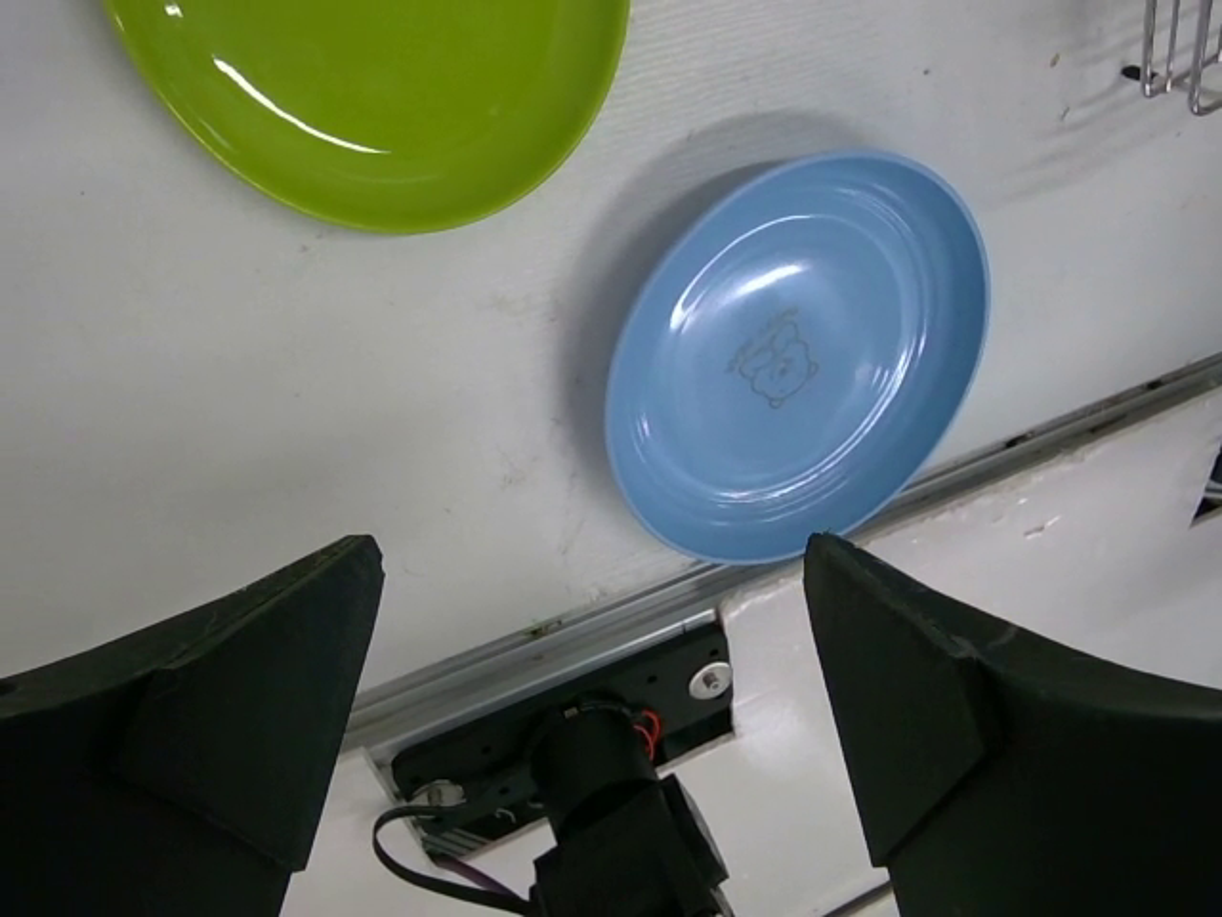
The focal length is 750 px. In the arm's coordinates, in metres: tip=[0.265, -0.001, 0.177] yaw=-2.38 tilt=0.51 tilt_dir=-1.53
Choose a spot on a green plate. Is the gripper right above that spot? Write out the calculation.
Green plate: at (388, 115)
Going straight down, the gripper lands at: (449, 311)
Gap right in the picture ≈ -0.013 m
Gap up in the picture ≈ 0.070 m
Picture right, in the arm's axes = (cos(yaw), sin(yaw)) = (cos(-2.38), sin(-2.38)) = (-0.724, -0.690)
Picture up, in the arm's axes = (-sin(yaw), cos(yaw)) = (0.690, -0.724)
Move = gap right × picture right + gap up × picture up = -0.013 × (-0.724, -0.690) + 0.070 × (0.690, -0.724) = (0.058, -0.042) m
Goal = tip + move = (0.265, -0.001) + (0.058, -0.042) = (0.323, -0.043) m
Distance to move = √(0.058² + (-0.042)²) = 0.072 m
Lined up (within 0.02 m)? 0.072 ≥ 0.02, so no
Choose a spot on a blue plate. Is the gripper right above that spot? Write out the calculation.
Blue plate: at (804, 339)
Going straight down, the gripper lands at: (449, 311)
Gap right in the picture ≈ 0.162 m
Gap up in the picture ≈ -0.032 m
Picture right, in the arm's axes = (cos(yaw), sin(yaw)) = (cos(-2.38), sin(-2.38)) = (-0.724, -0.690)
Picture up, in the arm's axes = (-sin(yaw), cos(yaw)) = (0.690, -0.724)
Move = gap right × picture right + gap up × picture up = 0.162 × (-0.724, -0.690) + (-0.032) × (0.690, -0.724) = (-0.139, -0.089) m
Goal = tip + move = (0.265, -0.001) + (-0.139, -0.089) = (0.126, -0.090) m
Distance to move = √((-0.139)² + (-0.089)²) = 0.165 m
Lined up (within 0.02 m)? 0.165 ≥ 0.02, so no
